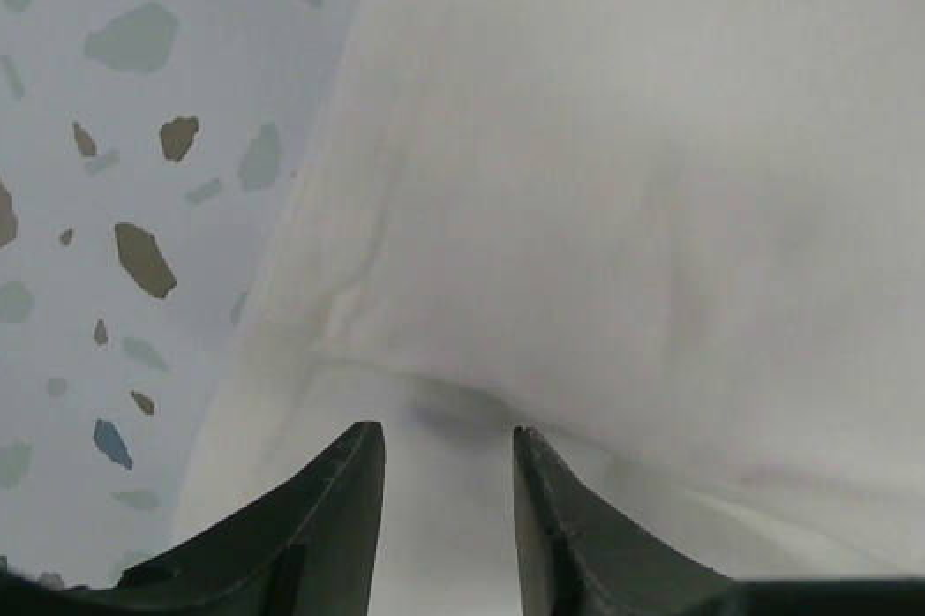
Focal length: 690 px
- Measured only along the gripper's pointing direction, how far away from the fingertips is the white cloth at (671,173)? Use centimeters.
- around 4.3cm
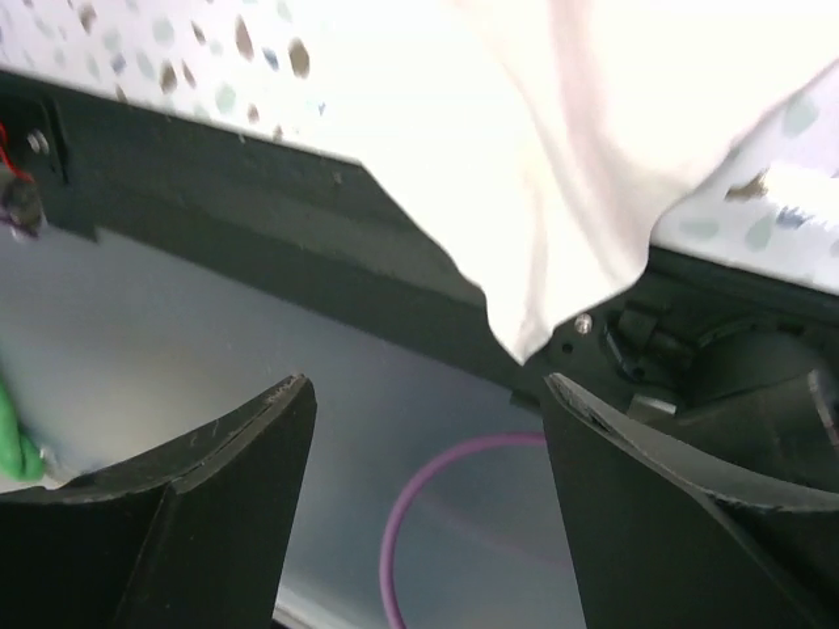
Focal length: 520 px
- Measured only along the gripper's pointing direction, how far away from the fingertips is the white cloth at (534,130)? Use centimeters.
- around 15.7cm
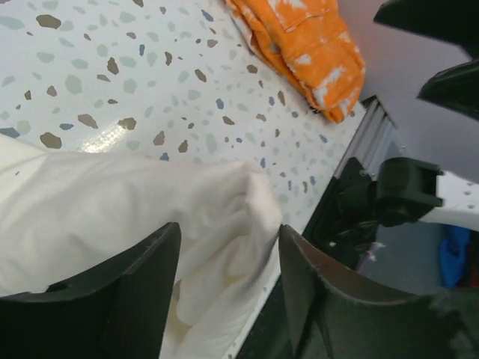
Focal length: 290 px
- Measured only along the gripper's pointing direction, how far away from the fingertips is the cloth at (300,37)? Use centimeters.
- around 39.0cm
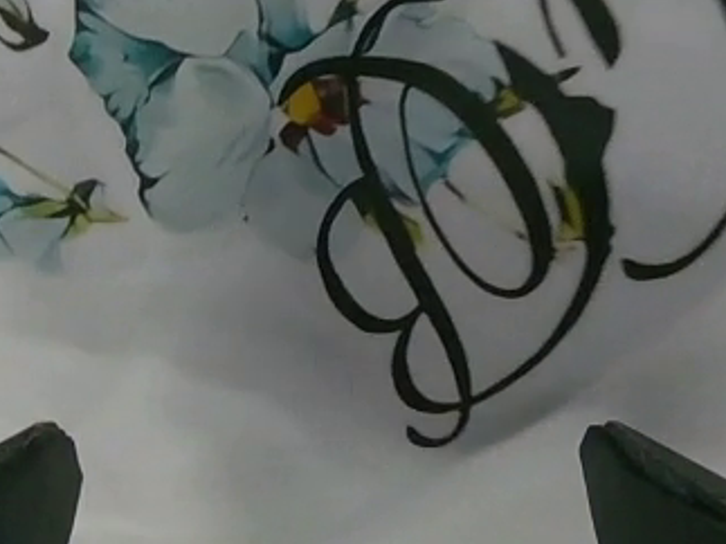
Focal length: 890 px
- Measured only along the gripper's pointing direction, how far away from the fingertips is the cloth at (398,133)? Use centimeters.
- around 2.9cm
